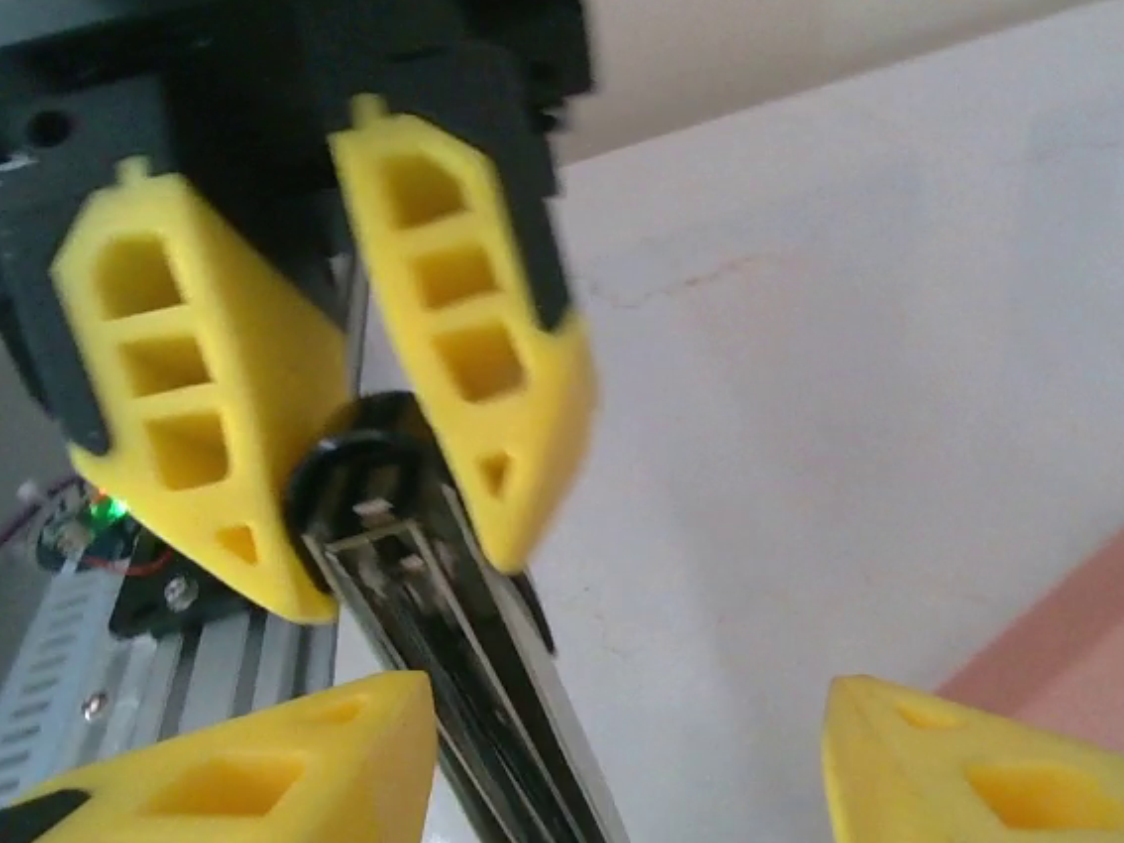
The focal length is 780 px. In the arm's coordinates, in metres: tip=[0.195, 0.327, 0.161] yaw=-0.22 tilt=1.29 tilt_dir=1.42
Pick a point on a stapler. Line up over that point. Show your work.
Stapler: pixel (504, 750)
Spot straight below the gripper: below the picture
Error right in the picture ≈ -0.028 m
Error up in the picture ≈ 0.011 m
Picture right, in the arm's axes = (cos(yaw), sin(yaw)) = (cos(-0.22), sin(-0.22)) = (0.976, -0.218)
Picture up, in the arm's axes = (-sin(yaw), cos(yaw)) = (0.218, 0.976)
Move = error right * picture right + error up * picture up = -0.028 * (0.976, -0.218) + 0.011 * (0.218, 0.976) = (-0.025, 0.017) m
Goal = tip + move = (0.195, 0.327) + (-0.025, 0.017) = (0.170, 0.344) m
Distance to move = sqrt((-0.025)^2 + 0.017^2) = 0.030 m
Lined up before the move (within 0.02 m)? 0.030 >= 0.02, so no
